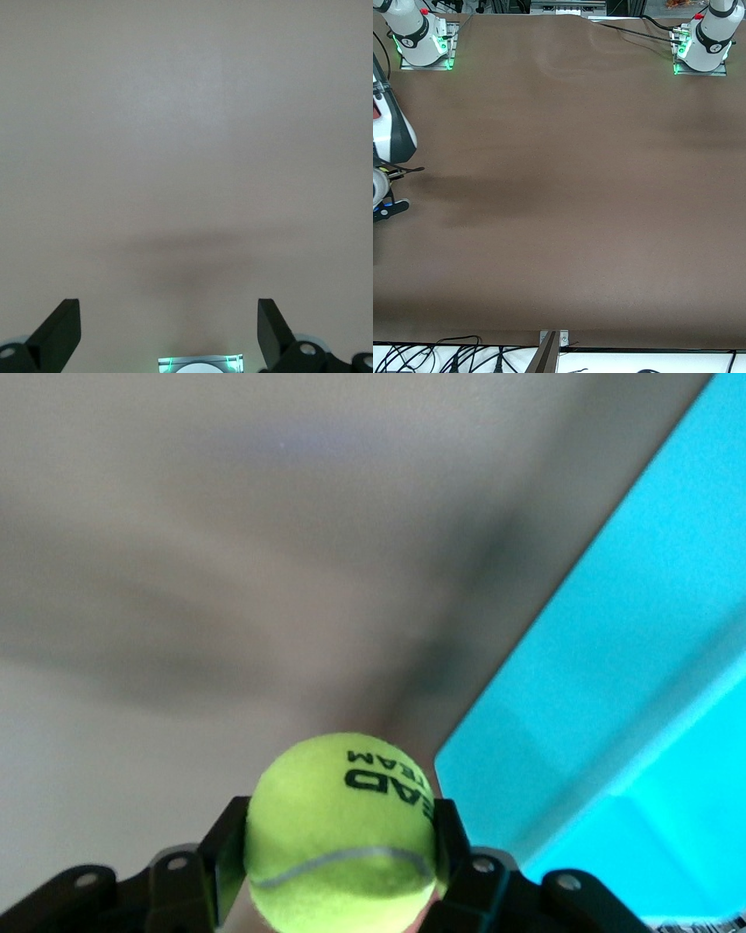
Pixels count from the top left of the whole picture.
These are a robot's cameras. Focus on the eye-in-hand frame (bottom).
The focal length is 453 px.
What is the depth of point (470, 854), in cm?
11.7
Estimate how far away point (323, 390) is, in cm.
14.4
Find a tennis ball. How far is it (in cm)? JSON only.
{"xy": [343, 831], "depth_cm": 12.4}
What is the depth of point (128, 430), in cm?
14.3
